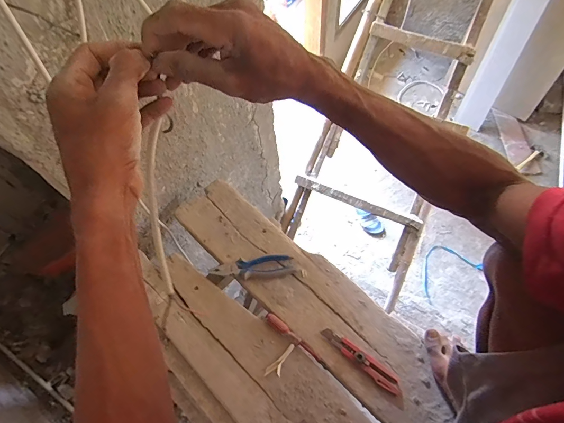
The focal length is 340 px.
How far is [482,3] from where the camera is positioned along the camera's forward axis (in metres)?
1.380

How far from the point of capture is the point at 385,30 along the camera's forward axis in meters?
1.449

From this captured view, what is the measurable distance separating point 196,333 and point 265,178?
34.60 inches

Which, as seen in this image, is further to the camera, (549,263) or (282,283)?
(282,283)

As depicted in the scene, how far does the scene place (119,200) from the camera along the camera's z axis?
249mm

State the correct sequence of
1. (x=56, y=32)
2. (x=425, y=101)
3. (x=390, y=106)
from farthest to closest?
(x=425, y=101) > (x=56, y=32) > (x=390, y=106)

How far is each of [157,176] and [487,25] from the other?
7.936 feet

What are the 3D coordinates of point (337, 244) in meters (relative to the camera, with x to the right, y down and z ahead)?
(0.333, 0.196, 2.036)

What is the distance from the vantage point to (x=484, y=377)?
0.386 m

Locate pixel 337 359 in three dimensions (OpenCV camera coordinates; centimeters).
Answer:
(11.1, 29.4, 67.3)

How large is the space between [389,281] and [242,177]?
1.069 meters

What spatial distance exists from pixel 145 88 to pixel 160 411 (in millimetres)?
271

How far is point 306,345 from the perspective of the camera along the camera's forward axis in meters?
0.685

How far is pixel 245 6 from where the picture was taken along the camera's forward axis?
0.269 meters

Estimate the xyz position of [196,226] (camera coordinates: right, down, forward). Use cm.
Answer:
(-21.2, 3.7, 84.1)

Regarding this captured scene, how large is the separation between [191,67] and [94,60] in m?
0.073

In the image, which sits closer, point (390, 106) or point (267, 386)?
point (390, 106)

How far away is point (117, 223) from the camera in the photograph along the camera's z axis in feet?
0.816

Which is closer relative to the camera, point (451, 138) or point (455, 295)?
point (451, 138)

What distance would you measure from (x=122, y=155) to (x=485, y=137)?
2713mm

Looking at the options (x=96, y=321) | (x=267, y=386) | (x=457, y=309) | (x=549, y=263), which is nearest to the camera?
(x=96, y=321)

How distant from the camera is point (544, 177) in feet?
7.193

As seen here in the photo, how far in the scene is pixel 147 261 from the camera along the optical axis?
828mm
